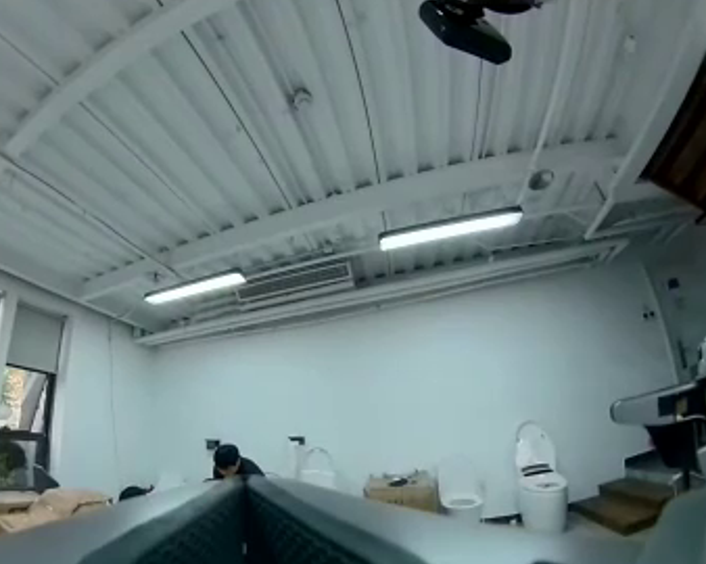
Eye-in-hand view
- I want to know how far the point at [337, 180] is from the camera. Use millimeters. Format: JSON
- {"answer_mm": 2398}
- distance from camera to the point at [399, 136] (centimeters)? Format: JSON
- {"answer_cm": 214.3}
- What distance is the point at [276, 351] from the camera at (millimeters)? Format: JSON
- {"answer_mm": 3731}
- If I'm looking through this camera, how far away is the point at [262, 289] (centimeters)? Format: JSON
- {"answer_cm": 325.3}
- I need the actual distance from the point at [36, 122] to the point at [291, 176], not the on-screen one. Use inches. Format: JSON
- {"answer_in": 65.4}
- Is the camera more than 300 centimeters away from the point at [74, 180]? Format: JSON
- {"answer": false}
